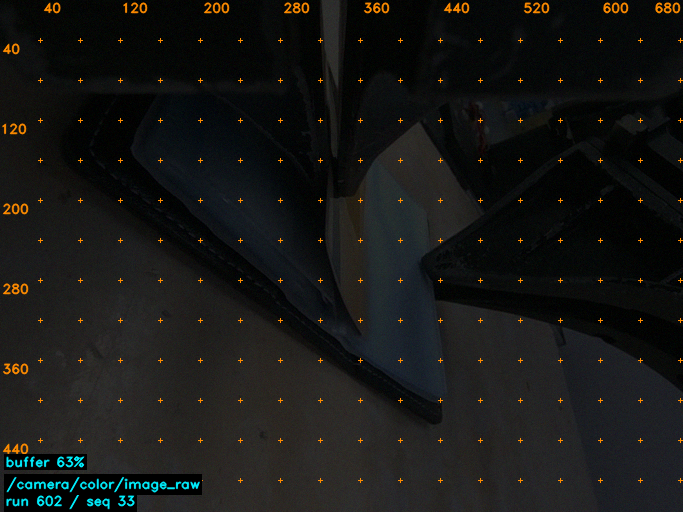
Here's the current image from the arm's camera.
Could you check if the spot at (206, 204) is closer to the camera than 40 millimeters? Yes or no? no
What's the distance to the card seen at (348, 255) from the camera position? Roughly 143 millimeters from the viewpoint.
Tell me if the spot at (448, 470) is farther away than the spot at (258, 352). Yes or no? yes
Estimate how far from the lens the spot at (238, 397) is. About 100 millimeters.
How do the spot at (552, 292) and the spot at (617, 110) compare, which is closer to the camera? The spot at (552, 292) is closer.
